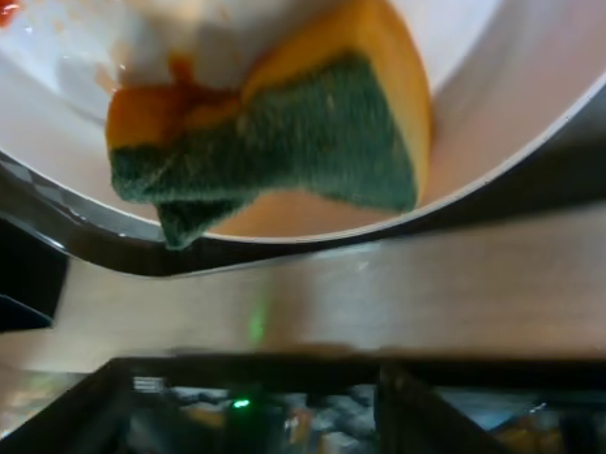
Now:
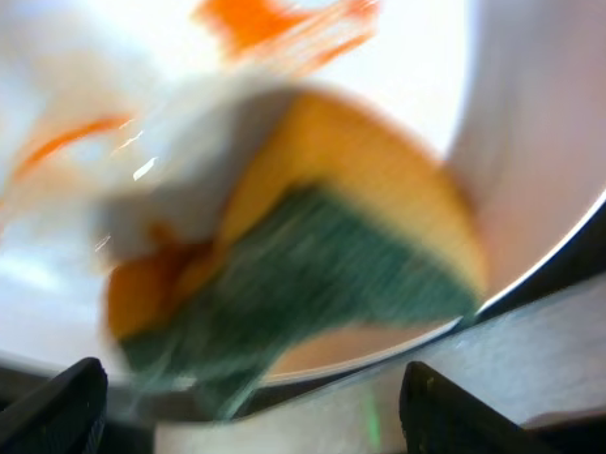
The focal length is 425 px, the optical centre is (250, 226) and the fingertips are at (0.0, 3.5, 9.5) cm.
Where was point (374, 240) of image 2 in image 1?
[383, 115]
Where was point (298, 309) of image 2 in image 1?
[291, 159]
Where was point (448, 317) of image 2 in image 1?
[388, 211]
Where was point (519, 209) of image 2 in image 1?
[466, 149]
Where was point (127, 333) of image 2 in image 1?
[125, 146]
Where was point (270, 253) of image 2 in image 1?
[298, 103]
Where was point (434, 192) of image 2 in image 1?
[421, 111]
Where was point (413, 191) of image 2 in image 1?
[412, 99]
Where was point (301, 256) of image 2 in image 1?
[323, 111]
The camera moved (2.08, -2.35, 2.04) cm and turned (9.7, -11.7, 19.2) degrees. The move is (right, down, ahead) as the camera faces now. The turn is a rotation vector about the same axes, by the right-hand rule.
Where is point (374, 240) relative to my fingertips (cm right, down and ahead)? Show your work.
Same point in image 1: (383, 115)
Lens distortion: small
With the camera's turn undone = (383, 115) rotated by (-9.7, 11.7, -19.2) degrees = (442, 129)
Disparity in y = 129 - 240 = -111 px
Pixels from centre = 129 - 226 = -97 px
Depth = (focal length * move down - pixels from centre * move ahead) / disparity = (425 * (-2.35) - (-97) * 2.04) / (-111) = (-998.75 - (-197.88)) / (-111) = -800.87 / (-111) = 7.2 cm
Right of the camera = (x - centre x) * depth / focal length = (374 - 250) * 7.2 / 425 = 2.1 cm
Down from the camera = (y - centre y) * depth / focal length = (240 - 226) * 7.2 / 425 = 0.2 cm
From the fingertips = (right, down, depth) - fingertips = (2.1, 0.2, 7.2) - (0.0, 3.5, 9.5) = (2.1, -3.3, -2.3) cm
Is that point where the fingertips would close? no
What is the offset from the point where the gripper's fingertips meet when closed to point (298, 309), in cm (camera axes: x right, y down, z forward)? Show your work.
Same point in image 1: (291, 159)
Lens distortion: small
With the camera's turn undone = (291, 159) rotated by (-9.7, 11.7, -19.2) degrees = (366, 205)
Disparity in y = 205 - 309 = -104 px
Pixels from centre = 205 - 226 = -21 px
Depth = (focal length * move down - pixels from centre * move ahead) / disparity = (425 * (-2.35) - (-21) * 2.04) / (-104) = (-998.75 - (-42.84)) / (-104) = -955.91 / (-104) = 9.2 cm
Right of the camera = (x - centre x) * depth / focal length = (298 - 250) * 9.2 / 425 = 1.0 cm
Down from the camera = (y - centre y) * depth / focal length = (309 - 226) * 9.2 / 425 = 1.8 cm
From the fingertips = (right, down, depth) - fingertips = (1.0, 1.8, 9.2) - (0.0, 3.5, 9.5) = (1.0, -1.7, -0.3) cm
Is that point where the fingertips would close? maybe
